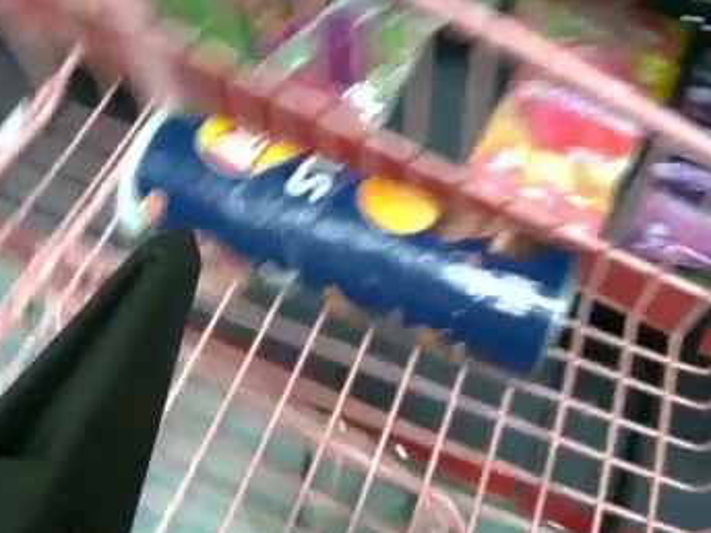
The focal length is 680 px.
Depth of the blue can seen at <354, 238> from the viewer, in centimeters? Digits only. 29.8
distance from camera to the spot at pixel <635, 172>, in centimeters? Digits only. 50.2
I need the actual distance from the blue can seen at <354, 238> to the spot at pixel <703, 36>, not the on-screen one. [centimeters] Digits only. 49.1
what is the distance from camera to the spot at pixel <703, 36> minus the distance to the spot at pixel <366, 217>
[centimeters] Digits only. 30.4
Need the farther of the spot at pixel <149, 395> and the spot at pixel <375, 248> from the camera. spot at pixel <375, 248>
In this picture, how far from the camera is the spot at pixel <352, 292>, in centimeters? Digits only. 30.6
